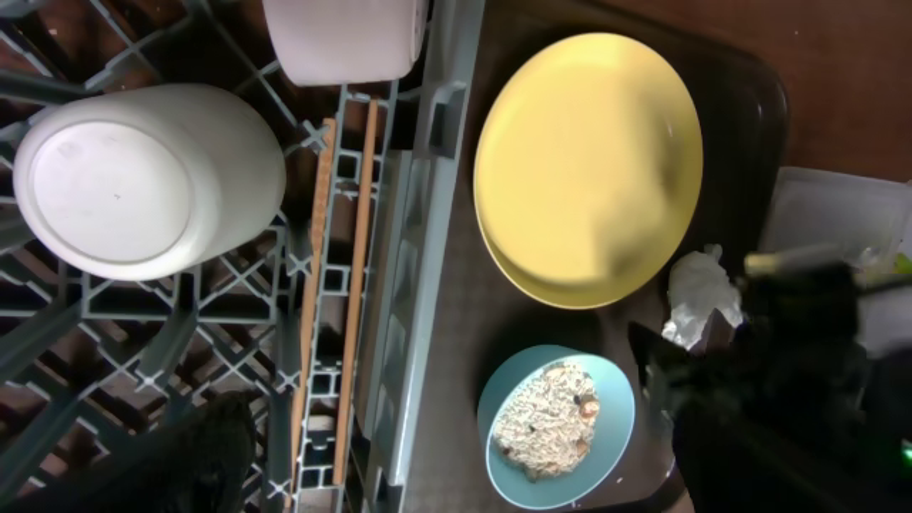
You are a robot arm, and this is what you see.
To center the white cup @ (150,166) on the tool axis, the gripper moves 9 centimeters to the left and 4 centimeters up.
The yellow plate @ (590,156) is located 27 centimeters from the end effector's fingertips.
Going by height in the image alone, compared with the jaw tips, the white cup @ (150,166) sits higher.
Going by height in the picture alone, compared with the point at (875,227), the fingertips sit lower.
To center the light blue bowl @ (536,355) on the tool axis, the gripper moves 5 centimeters to the right and 14 centimeters down.
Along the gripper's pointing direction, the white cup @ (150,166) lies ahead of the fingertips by 6 centimeters.
